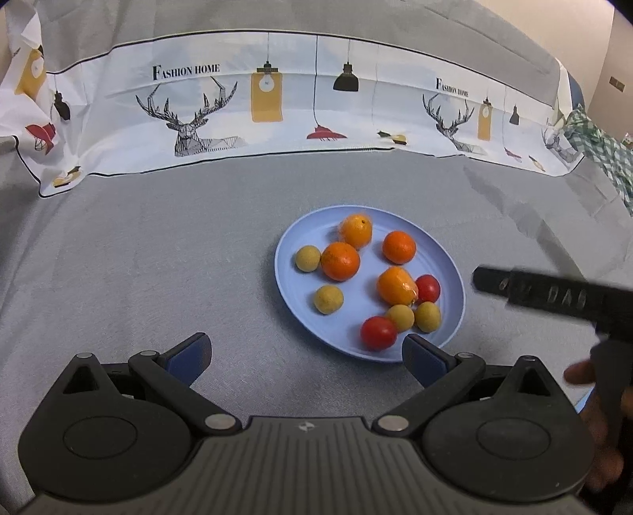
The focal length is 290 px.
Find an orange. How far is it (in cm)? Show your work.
Location: (339, 258)
Edges: (326, 247), (353, 275)
Apparent span = √((353 − 326)² + (275 − 247)²) = 39 px
True span ≈ 3.7 cm
Distance from the camera = focal length × true span ÷ apparent span = 290 × 3.7 ÷ 39 = 27.5 cm
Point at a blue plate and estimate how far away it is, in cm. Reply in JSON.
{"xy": [339, 329], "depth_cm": 25.8}
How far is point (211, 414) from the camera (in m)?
0.06
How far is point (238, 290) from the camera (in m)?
0.28
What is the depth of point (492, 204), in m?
0.46
